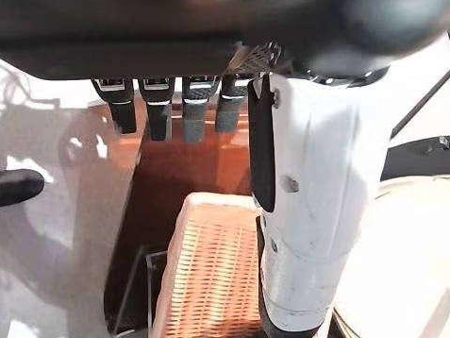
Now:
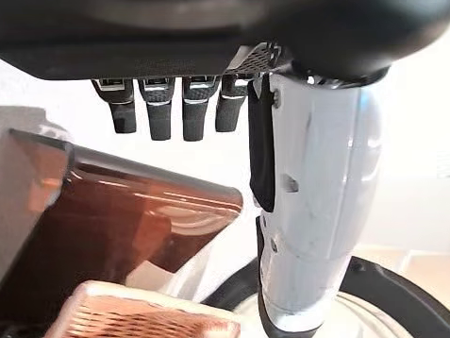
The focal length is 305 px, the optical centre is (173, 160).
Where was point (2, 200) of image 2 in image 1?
[100, 165]
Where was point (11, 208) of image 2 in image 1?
[109, 170]
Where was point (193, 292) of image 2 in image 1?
hidden
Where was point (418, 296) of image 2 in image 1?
out of view
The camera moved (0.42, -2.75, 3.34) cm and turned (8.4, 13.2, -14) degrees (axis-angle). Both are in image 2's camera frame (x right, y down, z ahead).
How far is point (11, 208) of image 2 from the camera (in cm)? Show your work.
In image 1: (109, 170)
Lens distortion: small
With the camera's turn undone = (109, 170) rotated by (-8.4, -13.2, 14) degrees = (23, 191)
Parallax in y = 191 - 208 = -17 px
Pixels from centre = 191 - 160 = 31 px
Depth = (focal length × move down - pixels from centre × move ahead) / parallax = (305 × (-2.75) - 31 × 3.34) / (-17) = (-838.75 - 103.54) / (-17) = -942.29 / (-17) = 55.4 cm
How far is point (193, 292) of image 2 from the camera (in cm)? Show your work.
In image 1: hidden, so can't triangulate
Depth ≈ 86.2 cm
